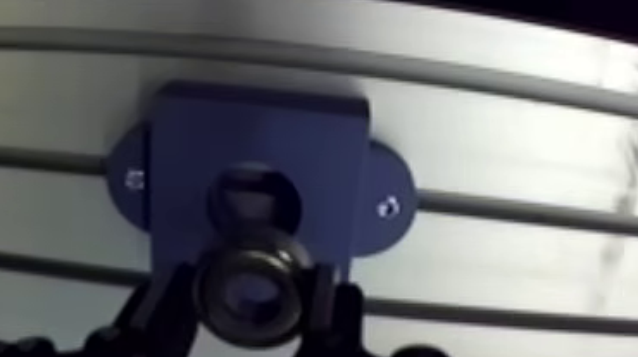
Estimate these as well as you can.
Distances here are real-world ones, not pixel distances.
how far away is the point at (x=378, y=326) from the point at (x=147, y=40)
0.151 metres
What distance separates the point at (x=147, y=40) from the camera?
0.242 metres
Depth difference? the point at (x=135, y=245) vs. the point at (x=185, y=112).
0.047 metres
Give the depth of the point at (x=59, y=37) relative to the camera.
0.243 metres
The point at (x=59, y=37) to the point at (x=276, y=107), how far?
0.097 metres
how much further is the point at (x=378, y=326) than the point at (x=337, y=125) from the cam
0.056 metres
